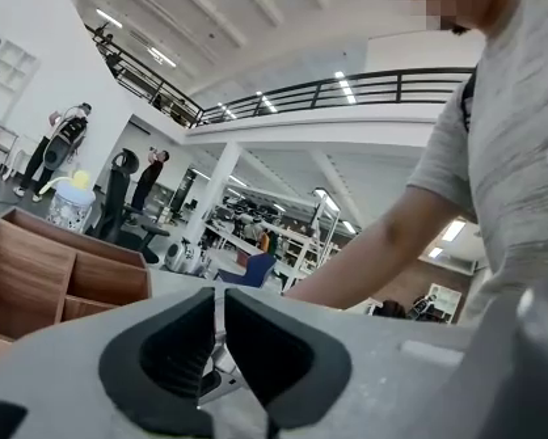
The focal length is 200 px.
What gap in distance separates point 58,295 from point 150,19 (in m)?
7.249

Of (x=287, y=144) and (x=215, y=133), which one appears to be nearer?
(x=287, y=144)

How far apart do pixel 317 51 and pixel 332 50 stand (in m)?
0.295

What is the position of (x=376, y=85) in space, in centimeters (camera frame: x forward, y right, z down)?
(246.1, 160.1, -184.3)

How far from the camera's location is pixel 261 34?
404.9cm

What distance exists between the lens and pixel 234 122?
3.581m

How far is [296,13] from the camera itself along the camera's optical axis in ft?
11.130

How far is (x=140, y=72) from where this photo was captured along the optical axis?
3.310 metres

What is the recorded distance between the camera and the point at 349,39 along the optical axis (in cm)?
284.3

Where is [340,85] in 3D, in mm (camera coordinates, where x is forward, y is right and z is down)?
(2866, 1198, -2128)

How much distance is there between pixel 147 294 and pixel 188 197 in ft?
19.215

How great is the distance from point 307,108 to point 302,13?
3.006m

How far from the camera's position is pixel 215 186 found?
3435 millimetres

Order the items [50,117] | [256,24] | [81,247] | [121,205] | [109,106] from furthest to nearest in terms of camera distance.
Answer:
1. [256,24]
2. [109,106]
3. [50,117]
4. [121,205]
5. [81,247]

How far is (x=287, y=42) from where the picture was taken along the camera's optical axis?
3.457 m

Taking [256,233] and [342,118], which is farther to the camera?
[256,233]

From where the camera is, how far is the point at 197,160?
550.5 cm

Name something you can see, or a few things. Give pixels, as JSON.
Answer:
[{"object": "container", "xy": [26, 282]}]
